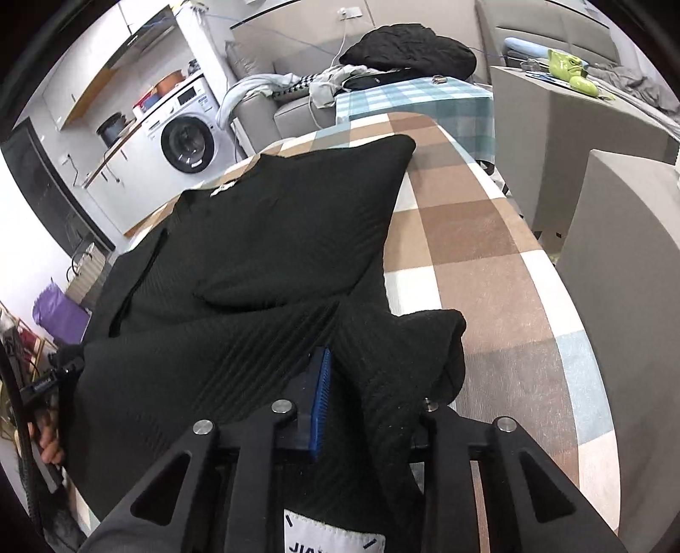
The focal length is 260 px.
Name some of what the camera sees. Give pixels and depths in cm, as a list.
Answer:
- grey sofa (297, 106): 121.1 cm

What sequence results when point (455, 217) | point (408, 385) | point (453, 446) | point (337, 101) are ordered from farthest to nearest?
point (337, 101), point (455, 217), point (408, 385), point (453, 446)

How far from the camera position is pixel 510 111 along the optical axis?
19.75 inches

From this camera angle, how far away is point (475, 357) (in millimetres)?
130

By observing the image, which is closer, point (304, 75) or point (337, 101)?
point (337, 101)

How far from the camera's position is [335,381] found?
0.122 metres

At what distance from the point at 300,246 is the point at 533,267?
17.9cm

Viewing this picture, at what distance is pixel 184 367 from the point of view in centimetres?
15.7

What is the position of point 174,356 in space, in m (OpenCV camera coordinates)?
(-0.135, 0.048, 0.163)

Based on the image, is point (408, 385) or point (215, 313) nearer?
point (408, 385)

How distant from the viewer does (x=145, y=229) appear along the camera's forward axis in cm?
45.7

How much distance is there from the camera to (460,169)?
0.233 m

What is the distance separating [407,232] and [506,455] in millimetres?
174

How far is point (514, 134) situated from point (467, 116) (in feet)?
0.890

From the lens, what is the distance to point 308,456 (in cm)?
6.4

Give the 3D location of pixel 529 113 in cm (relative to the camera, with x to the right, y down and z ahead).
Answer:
(43.8, -43.7, 39.9)

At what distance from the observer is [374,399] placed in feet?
0.323

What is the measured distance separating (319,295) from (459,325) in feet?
0.292
